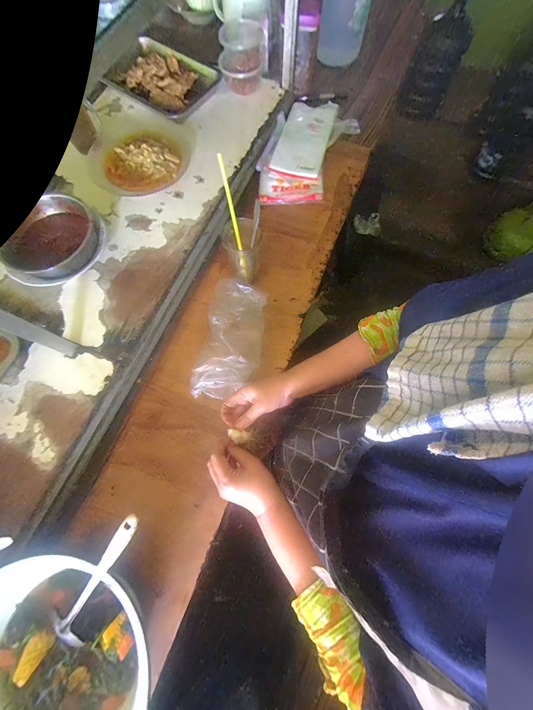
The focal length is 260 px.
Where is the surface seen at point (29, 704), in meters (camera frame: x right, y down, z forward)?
(-0.328, 0.485, 0.354)

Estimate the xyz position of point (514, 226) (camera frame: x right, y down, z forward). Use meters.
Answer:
(1.085, -0.561, 1.117)

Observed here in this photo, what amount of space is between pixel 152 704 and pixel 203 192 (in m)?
0.838

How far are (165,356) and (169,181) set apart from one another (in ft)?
1.310

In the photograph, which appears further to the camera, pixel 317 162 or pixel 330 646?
pixel 317 162

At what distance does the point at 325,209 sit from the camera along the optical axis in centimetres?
62.1

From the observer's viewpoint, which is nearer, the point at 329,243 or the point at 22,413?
the point at 22,413

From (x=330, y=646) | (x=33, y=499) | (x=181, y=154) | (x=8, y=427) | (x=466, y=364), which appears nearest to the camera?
(x=466, y=364)

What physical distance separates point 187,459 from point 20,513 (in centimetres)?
23.7

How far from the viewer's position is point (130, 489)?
45.2 centimetres

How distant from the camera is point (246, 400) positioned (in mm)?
405

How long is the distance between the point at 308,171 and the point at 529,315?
64.7cm

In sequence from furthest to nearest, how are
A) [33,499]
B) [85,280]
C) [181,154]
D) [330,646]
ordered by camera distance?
[181,154]
[85,280]
[33,499]
[330,646]

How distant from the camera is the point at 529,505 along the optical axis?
0.507ft

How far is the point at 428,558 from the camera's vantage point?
16.4 centimetres

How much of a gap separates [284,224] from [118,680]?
848 millimetres

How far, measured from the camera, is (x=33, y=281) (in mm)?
491

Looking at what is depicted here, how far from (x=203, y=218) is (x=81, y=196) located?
0.293m

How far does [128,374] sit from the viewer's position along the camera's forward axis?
0.470 meters

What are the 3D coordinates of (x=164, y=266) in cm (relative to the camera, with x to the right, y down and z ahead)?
(-21.1, -18.5, 53.0)

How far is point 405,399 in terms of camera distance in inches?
7.94

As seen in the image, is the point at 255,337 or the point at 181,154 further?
the point at 181,154

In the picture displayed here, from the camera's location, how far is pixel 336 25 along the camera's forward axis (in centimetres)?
75.7
